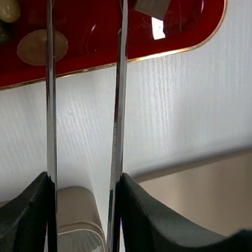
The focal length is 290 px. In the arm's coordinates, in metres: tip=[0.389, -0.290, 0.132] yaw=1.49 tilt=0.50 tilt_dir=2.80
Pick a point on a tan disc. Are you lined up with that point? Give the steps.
Tan disc: pixel (42, 47)
Going straight down, the gripper lands at: (67, 114)
Offset right in the image ~ -0.018 m
Offset up in the image ~ 0.059 m
Image right, in the arm's axes = (cos(yaw), sin(yaw)) = (cos(1.49), sin(1.49)) = (0.081, 0.997)
Image up, in the arm's axes = (-sin(yaw), cos(yaw)) = (-0.997, 0.081)
Move = offset right * image right + offset up * image up = -0.018 * (0.081, 0.997) + 0.059 * (-0.997, 0.081) = (-0.060, -0.013) m
Target = tip + move = (0.389, -0.290) + (-0.060, -0.013) = (0.329, -0.303) m
Length of the move = sqrt((-0.060)**2 + (-0.013)**2) = 0.061 m
Lined up (within 0.02 m)? 0.061 >= 0.02, so no
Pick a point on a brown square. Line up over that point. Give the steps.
Brown square: pixel (153, 0)
Going straight down, the gripper lands at: (67, 114)
Offset right in the image ~ 0.061 m
Offset up in the image ~ 0.090 m
Image right, in the arm's axes = (cos(yaw), sin(yaw)) = (cos(1.49), sin(1.49)) = (0.081, 0.997)
Image up, in the arm's axes = (-sin(yaw), cos(yaw)) = (-0.997, 0.081)
Move = offset right * image right + offset up * image up = 0.061 * (0.081, 0.997) + 0.090 * (-0.997, 0.081) = (-0.085, 0.068) m
Target = tip + move = (0.389, -0.290) + (-0.085, 0.068) = (0.304, -0.222) m
Length of the move = sqrt((-0.085)**2 + 0.068**2) = 0.109 m
Already lined up (within 0.02 m)? 0.109 >= 0.02, so no
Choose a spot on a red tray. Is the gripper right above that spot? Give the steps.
Red tray: pixel (185, 26)
Going straight down, the gripper lands at: (67, 114)
Offset right in the image ~ 0.095 m
Offset up in the image ~ 0.073 m
Image right, in the arm's axes = (cos(yaw), sin(yaw)) = (cos(1.49), sin(1.49)) = (0.081, 0.997)
Image up, in the arm's axes = (-sin(yaw), cos(yaw)) = (-0.997, 0.081)
Move = offset right * image right + offset up * image up = 0.095 * (0.081, 0.997) + 0.073 * (-0.997, 0.081) = (-0.065, 0.101) m
Target = tip + move = (0.389, -0.290) + (-0.065, 0.101) = (0.324, -0.189) m
Length of the move = sqrt((-0.065)**2 + 0.101**2) = 0.120 m
Lined up (within 0.02 m)? 0.120 >= 0.02, so no
